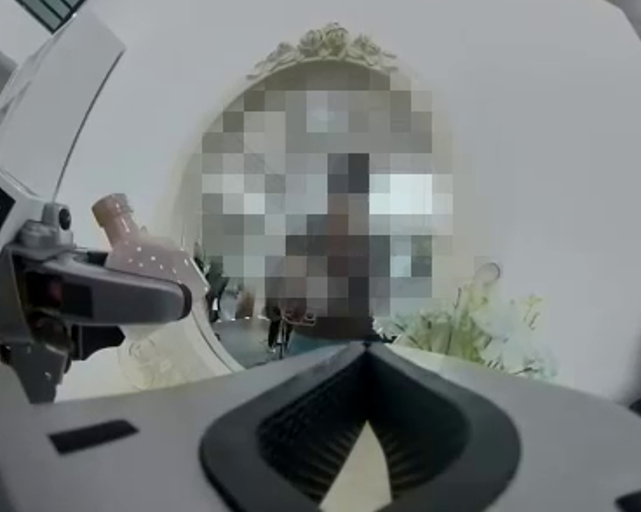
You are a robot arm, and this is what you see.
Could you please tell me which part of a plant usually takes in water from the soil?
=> The roots
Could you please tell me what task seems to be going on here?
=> Handling a bottle
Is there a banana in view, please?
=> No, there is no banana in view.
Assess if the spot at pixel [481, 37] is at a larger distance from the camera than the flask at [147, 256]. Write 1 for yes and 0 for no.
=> 1
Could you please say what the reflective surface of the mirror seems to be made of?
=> It seems to be made of glass.
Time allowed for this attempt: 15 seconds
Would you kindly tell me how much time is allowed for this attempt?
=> 15 seconds
